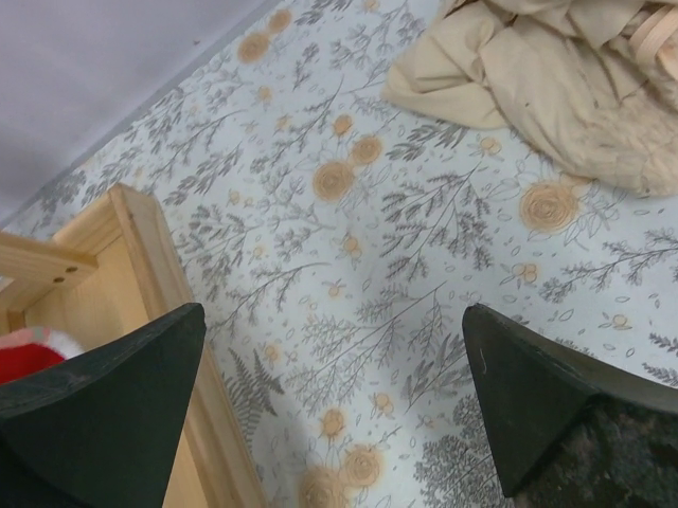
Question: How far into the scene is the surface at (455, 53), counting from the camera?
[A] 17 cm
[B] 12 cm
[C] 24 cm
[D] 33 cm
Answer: D

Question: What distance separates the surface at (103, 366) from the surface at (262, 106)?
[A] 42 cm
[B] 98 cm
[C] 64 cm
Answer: A

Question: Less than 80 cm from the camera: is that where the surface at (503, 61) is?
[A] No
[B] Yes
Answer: B

